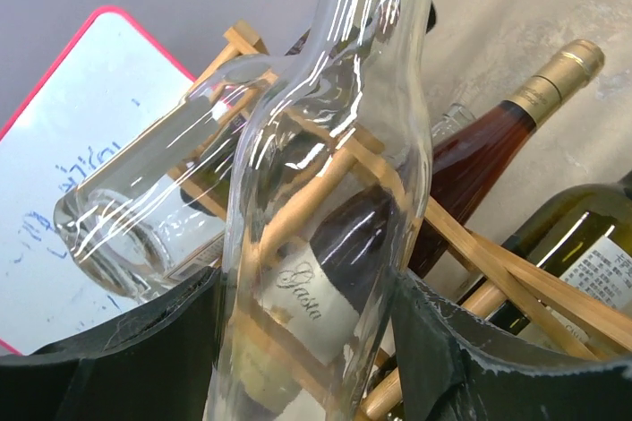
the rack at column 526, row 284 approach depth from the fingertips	0.9 centimetres
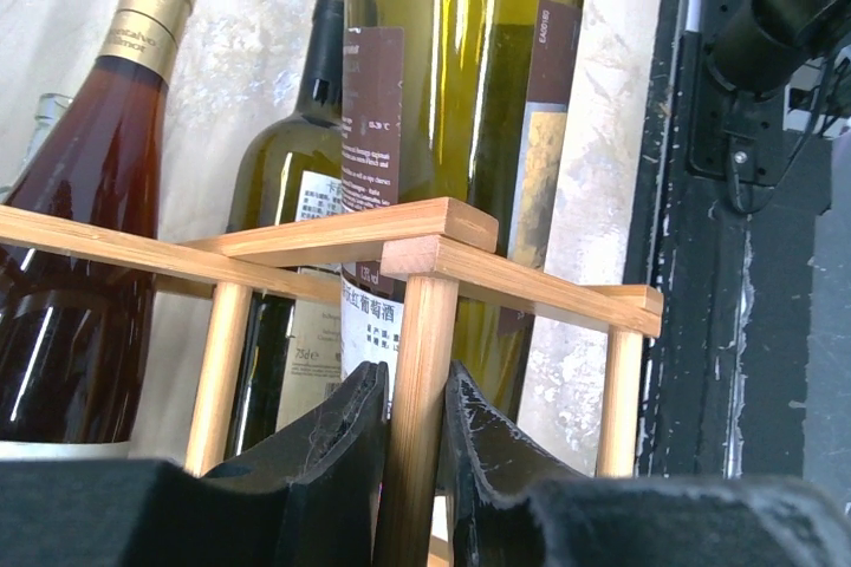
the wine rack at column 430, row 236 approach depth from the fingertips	0.9 centimetres
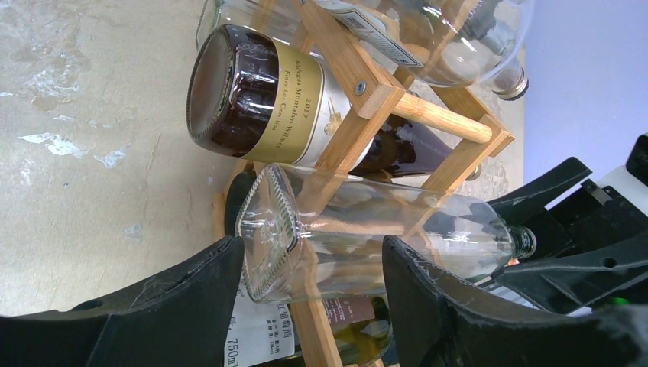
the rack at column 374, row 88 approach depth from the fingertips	5.6 centimetres
